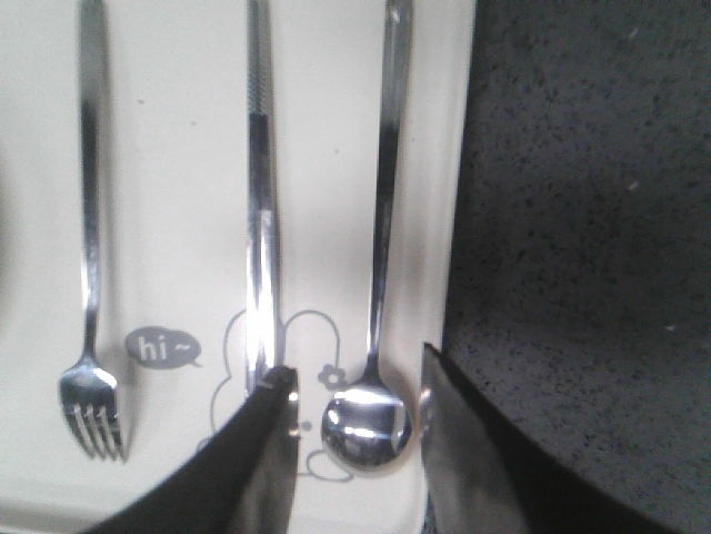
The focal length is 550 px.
Prompt: Determine the left-right offset of the fork at (87, 388) from the fingertips. Reply in plain English.
Response: It's 106 mm to the left.

Prompt: Is the white plate at (176, 189) leftward or rightward of the gripper? Reply in plain English.
Response: Confirmed: left.

Prompt: In which direction and by how much should the end effector translate sideways to align with the spoon at (367, 423)? Reply in plain English.
Response: For the spoon at (367, 423): 2 mm to the right.

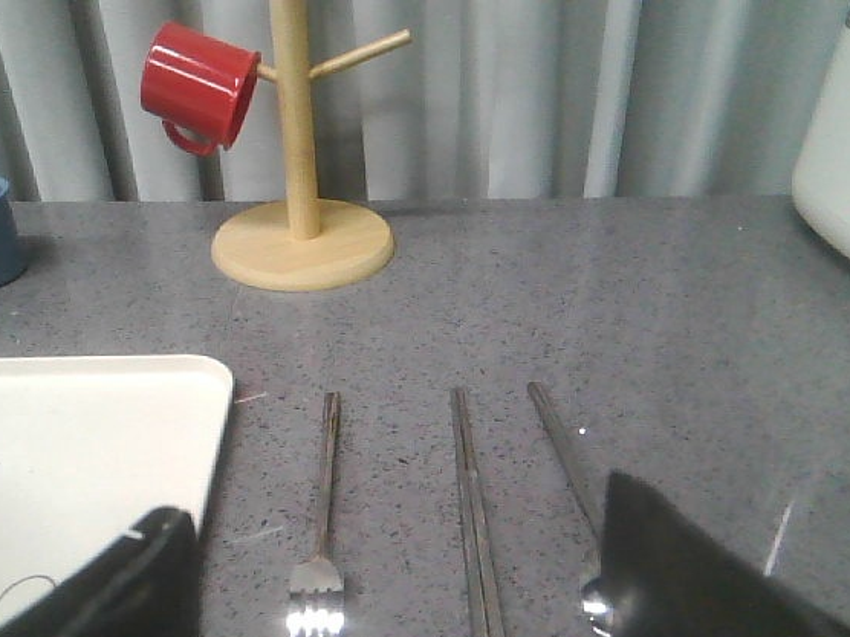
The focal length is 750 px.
Prompt: Determine the left-right offset of the fork at (314, 619) from the fingertips. Reply in plain English.
Response: It's 37 mm to the left.

Prompt: Is the white plate at (35, 457) leftward or rightward of the gripper? Reply in plain English.
Response: Confirmed: left.

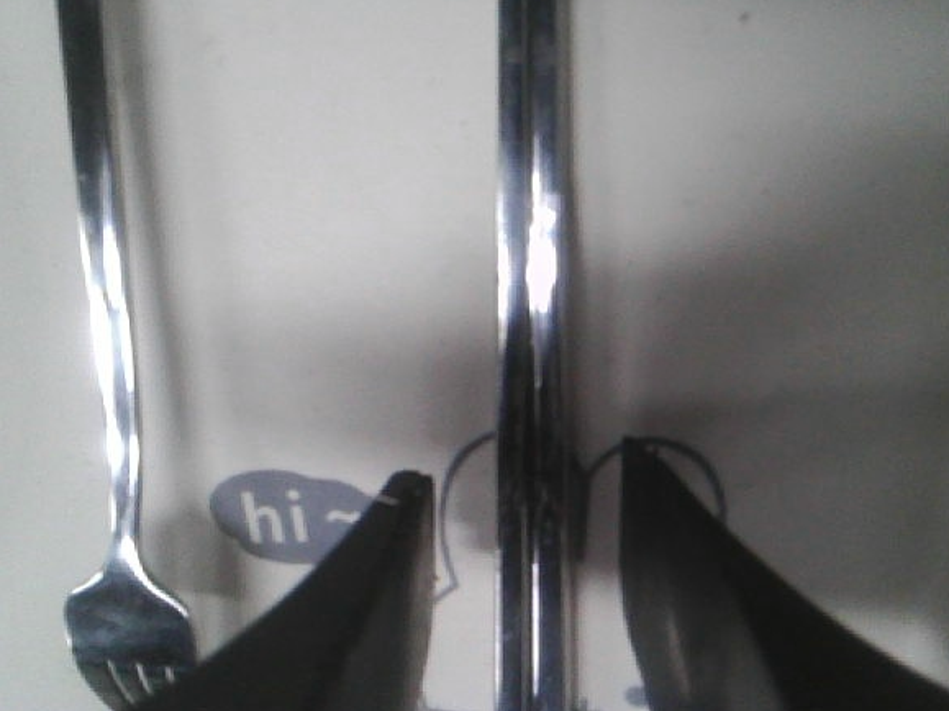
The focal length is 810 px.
Prompt: Determine the left-right offset of the fork at (130, 633) from the fingertips. Reply in plain English.
Response: It's 67 mm to the left.

